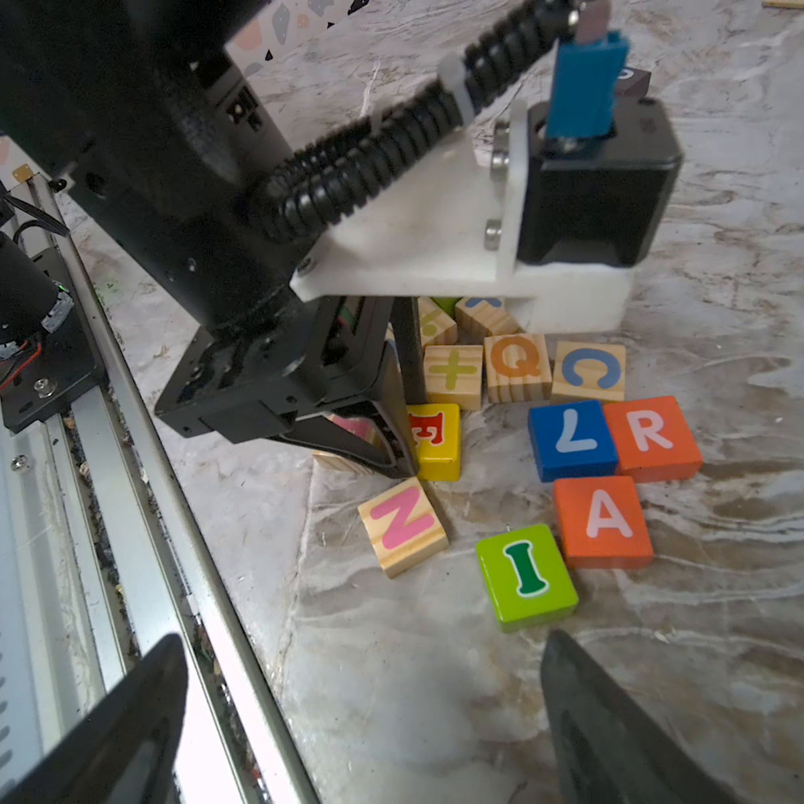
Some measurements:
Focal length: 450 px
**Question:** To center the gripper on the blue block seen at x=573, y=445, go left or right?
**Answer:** Right

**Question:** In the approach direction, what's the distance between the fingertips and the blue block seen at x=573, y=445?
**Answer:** 10.1 centimetres

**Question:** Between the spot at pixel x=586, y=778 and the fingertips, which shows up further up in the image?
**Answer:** The fingertips

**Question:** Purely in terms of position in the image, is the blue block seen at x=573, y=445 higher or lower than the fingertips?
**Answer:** Higher

